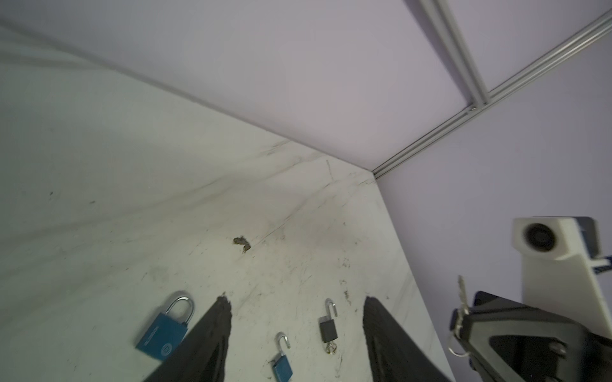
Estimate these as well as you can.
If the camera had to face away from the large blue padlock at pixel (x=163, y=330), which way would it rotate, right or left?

Right.

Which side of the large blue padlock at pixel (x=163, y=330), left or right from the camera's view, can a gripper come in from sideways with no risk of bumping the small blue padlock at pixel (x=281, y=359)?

Left.

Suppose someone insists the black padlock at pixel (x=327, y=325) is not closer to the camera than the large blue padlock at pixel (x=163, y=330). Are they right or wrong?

Right.

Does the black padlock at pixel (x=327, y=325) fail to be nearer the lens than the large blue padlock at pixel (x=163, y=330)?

Yes.

